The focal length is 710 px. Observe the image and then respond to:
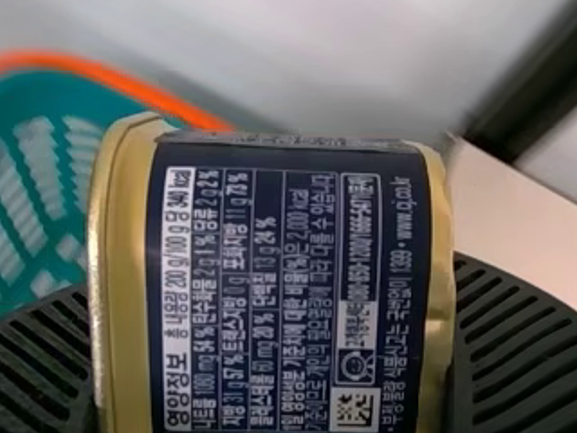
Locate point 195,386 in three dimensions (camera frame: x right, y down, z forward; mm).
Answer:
(-13, 23, 96)

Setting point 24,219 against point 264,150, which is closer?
point 264,150

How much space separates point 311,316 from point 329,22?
45.2 cm

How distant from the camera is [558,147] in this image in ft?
1.69

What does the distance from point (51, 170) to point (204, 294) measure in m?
0.49

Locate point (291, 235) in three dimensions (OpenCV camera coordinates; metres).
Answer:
(0.000, 0.003, 0.095)

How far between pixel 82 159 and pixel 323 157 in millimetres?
476

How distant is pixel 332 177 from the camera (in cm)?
9.7

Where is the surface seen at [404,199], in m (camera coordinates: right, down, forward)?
(0.016, -0.002, 0.096)

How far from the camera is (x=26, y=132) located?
497mm

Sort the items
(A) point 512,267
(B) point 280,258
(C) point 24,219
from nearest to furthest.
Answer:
(B) point 280,258 → (A) point 512,267 → (C) point 24,219

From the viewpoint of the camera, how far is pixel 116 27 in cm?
62.5

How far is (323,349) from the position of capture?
9.6 centimetres

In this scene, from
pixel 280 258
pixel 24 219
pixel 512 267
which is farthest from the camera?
pixel 24 219

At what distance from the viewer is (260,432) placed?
0.320 feet

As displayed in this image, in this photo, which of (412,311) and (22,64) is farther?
(22,64)

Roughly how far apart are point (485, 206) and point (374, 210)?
1.245 ft

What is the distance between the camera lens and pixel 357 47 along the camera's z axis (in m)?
0.53

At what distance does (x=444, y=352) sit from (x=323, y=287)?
2.0cm

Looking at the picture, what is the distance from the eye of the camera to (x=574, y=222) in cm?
46.9

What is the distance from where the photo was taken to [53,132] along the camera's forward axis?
51.3cm

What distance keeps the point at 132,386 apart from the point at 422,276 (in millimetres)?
43

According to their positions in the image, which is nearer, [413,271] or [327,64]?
[413,271]
